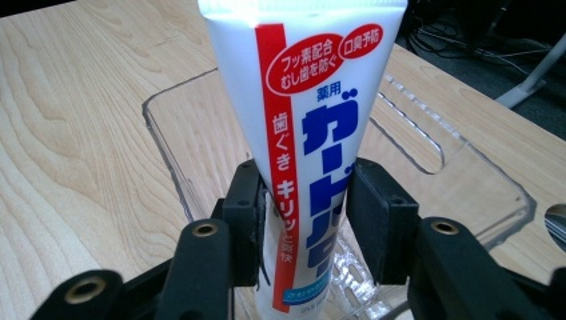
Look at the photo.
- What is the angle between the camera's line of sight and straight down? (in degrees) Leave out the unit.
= 37
